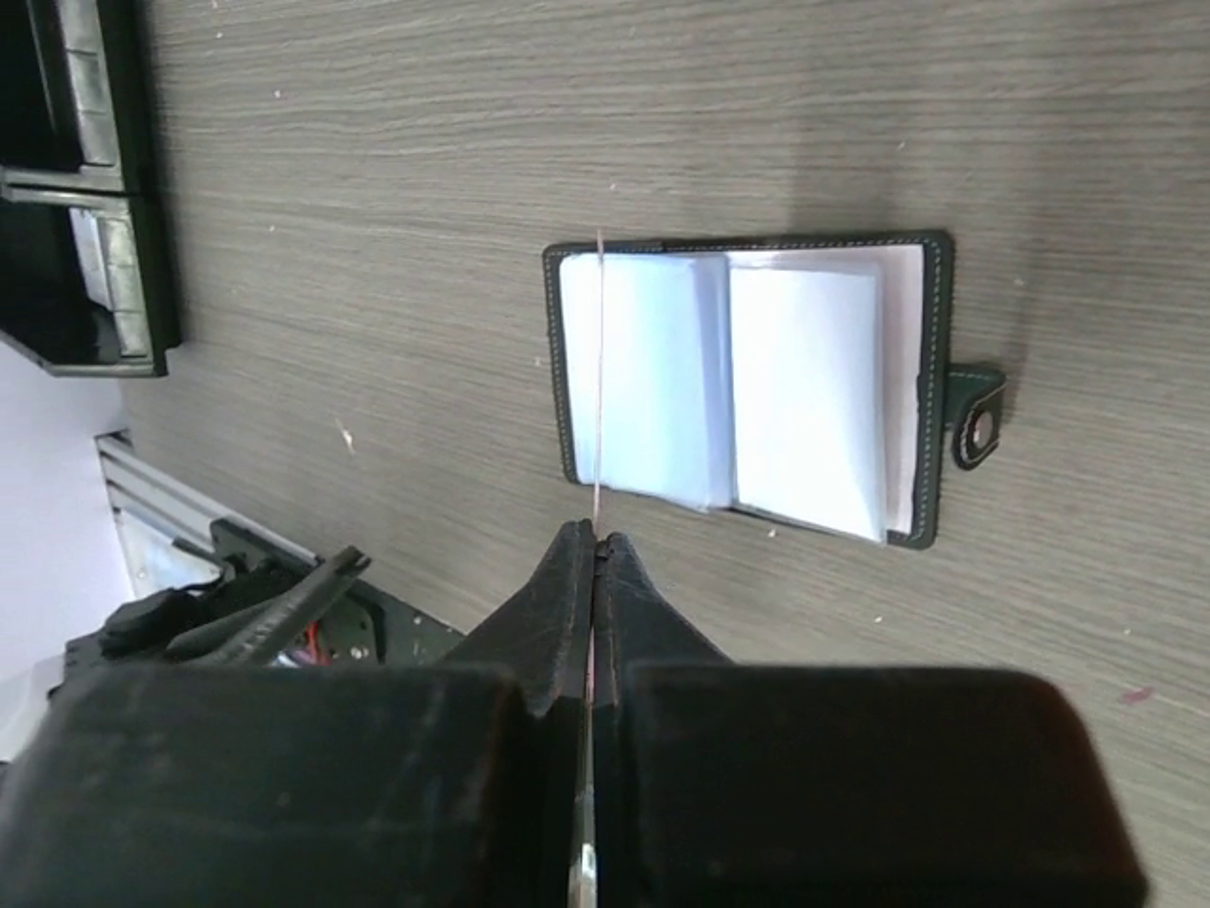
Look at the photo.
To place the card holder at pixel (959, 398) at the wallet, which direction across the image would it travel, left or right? left
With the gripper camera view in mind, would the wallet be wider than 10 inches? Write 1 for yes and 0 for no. 0
